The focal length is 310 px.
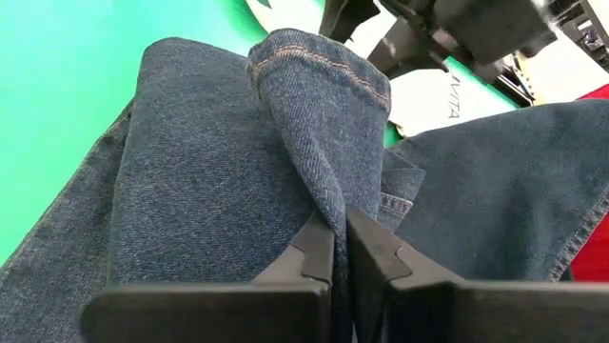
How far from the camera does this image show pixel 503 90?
1.838 ft

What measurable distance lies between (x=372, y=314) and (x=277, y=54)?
0.298 feet

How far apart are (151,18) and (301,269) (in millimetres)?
292

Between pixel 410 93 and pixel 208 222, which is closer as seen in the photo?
pixel 208 222

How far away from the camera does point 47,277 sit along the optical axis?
152 millimetres

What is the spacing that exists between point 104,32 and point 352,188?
247mm

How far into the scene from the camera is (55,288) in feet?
0.495

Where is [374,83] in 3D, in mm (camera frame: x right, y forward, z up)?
(30, 130, 38)

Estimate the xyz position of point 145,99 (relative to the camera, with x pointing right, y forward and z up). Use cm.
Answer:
(-8.0, 15.5, 3.7)

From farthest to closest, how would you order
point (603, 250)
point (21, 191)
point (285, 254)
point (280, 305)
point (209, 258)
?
point (603, 250), point (21, 191), point (209, 258), point (285, 254), point (280, 305)

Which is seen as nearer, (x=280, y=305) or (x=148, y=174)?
(x=280, y=305)

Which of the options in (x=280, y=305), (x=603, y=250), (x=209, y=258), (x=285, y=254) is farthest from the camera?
(x=603, y=250)

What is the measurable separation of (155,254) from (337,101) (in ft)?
0.301

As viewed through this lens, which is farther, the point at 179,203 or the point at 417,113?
the point at 417,113

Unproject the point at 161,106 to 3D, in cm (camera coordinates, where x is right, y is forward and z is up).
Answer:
(-7.0, 15.1, 3.3)

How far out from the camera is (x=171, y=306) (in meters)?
0.034

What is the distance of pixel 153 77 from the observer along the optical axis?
0.539ft

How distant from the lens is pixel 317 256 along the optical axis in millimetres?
68

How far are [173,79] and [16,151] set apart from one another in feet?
0.365

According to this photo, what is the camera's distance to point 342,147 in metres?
0.115

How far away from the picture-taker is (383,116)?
0.132 meters

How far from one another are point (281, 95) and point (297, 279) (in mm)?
69

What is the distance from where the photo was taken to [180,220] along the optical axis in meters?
0.125
